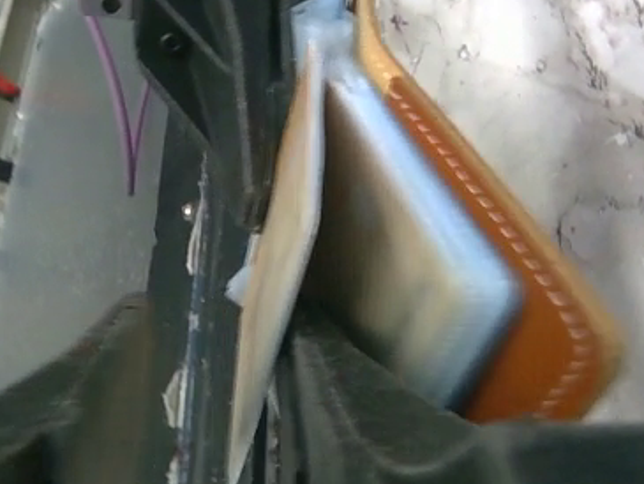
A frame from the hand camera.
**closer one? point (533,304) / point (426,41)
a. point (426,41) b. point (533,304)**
b.

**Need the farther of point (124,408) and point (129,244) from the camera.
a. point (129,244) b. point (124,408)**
a.

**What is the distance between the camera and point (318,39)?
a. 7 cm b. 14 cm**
b.

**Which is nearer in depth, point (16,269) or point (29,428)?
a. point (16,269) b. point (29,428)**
b.

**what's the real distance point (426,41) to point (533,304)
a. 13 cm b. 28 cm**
b.

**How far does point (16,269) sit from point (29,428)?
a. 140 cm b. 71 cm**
b.

